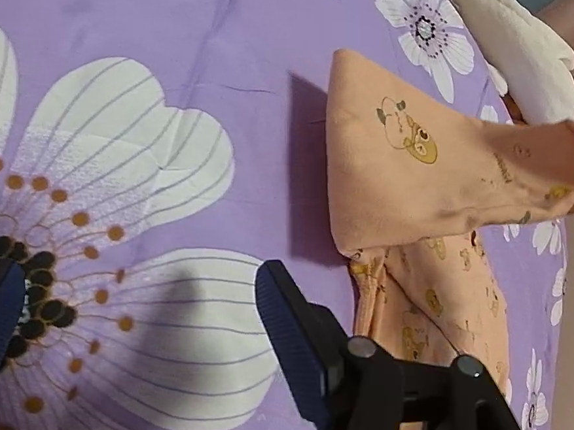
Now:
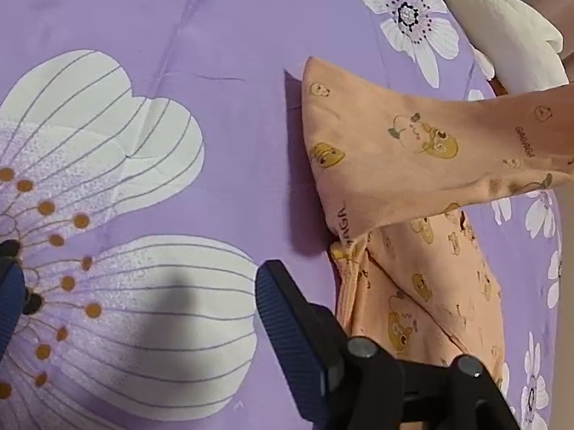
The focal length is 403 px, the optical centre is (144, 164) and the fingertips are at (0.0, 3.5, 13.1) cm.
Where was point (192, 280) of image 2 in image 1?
[221, 293]
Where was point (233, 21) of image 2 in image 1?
[261, 32]
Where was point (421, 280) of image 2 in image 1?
[433, 295]
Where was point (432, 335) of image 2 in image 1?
[442, 349]
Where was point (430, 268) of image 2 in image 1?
[443, 283]
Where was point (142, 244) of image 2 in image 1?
[174, 257]
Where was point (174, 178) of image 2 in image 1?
[205, 190]
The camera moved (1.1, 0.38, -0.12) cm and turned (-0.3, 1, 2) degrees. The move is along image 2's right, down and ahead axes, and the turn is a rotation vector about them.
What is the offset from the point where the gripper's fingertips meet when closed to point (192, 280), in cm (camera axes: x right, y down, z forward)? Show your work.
In image 1: (221, 293)
Lens distortion: too large to triangulate
Depth ≈ 15.9 cm
Right of the camera ≈ 2.0 cm
Down from the camera ≈ 4.7 cm
Offset = (right, down, depth) − fingertips = (2.0, 4.7, 15.9) − (0.0, 3.5, 13.1) = (2.0, 1.2, 2.8) cm
Between the fingers? no
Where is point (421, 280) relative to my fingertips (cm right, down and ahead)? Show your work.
In image 1: (433, 295)
Lens distortion: too large to triangulate
Depth ≈ 24.2 cm
Right of the camera ≈ 20.8 cm
Down from the camera ≈ 8.8 cm
Offset = (right, down, depth) − fingertips = (20.8, 8.8, 24.2) − (0.0, 3.5, 13.1) = (20.8, 5.3, 11.1) cm
Between the fingers? no
